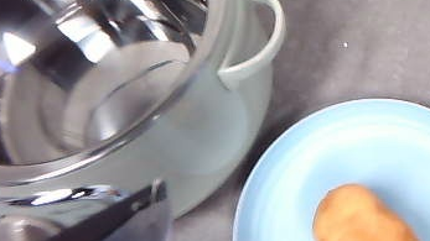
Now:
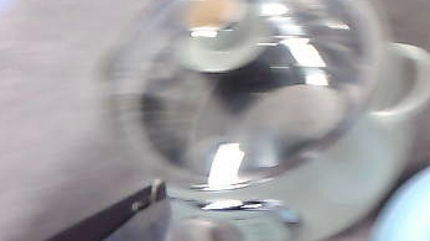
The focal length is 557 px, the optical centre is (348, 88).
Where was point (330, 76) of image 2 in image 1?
[175, 28]
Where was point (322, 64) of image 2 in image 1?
[163, 16]
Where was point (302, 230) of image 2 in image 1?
hidden
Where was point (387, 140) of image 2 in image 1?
[237, 98]
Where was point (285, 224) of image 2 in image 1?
hidden
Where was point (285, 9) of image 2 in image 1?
out of view
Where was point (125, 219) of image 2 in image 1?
on the gripper
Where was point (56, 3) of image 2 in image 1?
out of view
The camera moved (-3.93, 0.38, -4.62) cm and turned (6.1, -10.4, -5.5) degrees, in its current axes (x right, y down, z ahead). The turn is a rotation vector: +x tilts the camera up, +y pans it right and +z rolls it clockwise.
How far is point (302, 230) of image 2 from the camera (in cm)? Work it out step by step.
Match in image 1: hidden, so can't triangulate
Estimated depth ≈ 44.7 cm
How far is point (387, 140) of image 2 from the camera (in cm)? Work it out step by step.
Match in image 1: (237, 98)
Lens distortion: small
Corrected for the turn = (237, 98) rotated by (-6.1, 10.4, 5.5) degrees = (336, 151)
Disparity in x = 336 - 387 = -51 px
Pixels from centre = 336 - 348 = -12 px
Depth = (focal length * move right - pixels from centre * move ahead) / disparity = (557 * (-3.93) - (-12) * (-4.62)) / (-51) = (-2189.01 - 55.44) / (-51) = -2244.45 / (-51) = 44.0 cm
